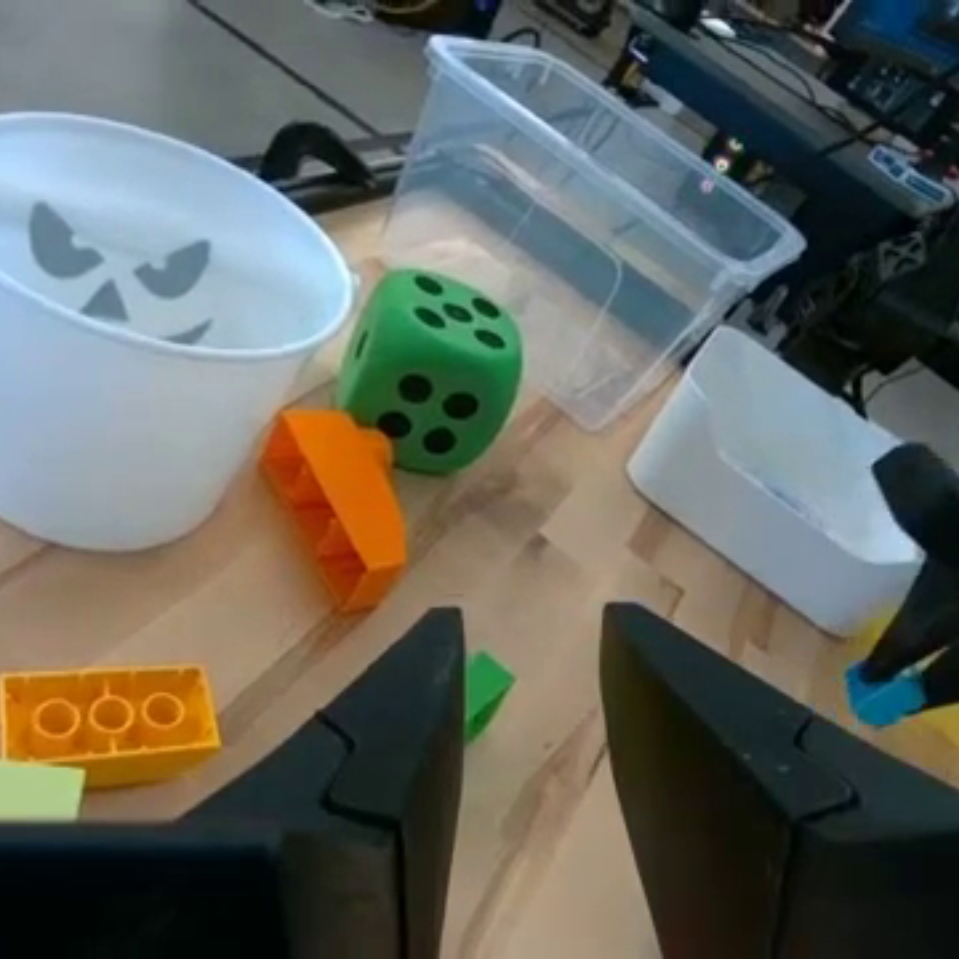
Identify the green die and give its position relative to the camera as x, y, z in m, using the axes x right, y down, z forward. (-0.013, -0.058, 0.421)
